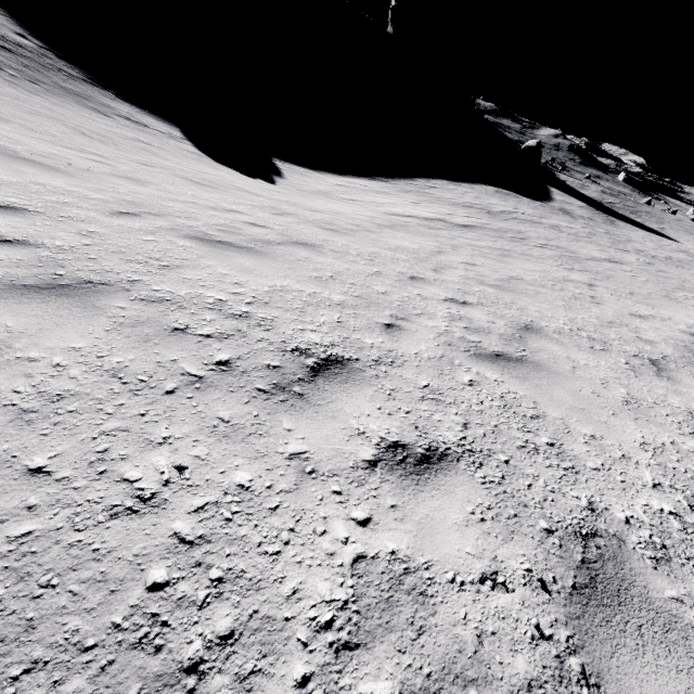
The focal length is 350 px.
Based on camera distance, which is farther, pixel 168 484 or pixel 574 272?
pixel 574 272

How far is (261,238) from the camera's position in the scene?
5.94 meters

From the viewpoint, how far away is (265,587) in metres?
1.45

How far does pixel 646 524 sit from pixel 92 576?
3244 mm

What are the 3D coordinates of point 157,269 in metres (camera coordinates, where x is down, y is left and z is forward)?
(-0.81, 1.97, 3.61)

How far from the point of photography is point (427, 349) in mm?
3814

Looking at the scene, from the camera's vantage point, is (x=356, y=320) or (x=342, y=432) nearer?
(x=342, y=432)

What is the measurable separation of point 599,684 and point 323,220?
959 cm

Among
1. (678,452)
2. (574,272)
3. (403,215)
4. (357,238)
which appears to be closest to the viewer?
(678,452)

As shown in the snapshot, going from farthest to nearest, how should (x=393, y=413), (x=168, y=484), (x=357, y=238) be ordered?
(x=357, y=238), (x=393, y=413), (x=168, y=484)

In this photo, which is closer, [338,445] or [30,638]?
[30,638]

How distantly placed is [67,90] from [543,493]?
23.2 m

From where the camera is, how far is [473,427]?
9.22 ft

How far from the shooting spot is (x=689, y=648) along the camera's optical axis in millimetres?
1722

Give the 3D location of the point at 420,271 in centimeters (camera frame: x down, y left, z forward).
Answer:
(-157, -153, 725)

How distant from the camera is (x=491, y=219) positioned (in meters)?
21.8

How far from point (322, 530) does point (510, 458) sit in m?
1.61

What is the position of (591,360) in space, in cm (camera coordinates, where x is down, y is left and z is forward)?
(19, -348, 494)

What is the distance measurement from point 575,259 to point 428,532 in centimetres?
1700

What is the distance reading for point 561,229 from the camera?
2431 cm

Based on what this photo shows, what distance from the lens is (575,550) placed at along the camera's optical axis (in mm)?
2047

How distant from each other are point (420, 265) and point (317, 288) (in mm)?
4021

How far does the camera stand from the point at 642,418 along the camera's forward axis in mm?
3807
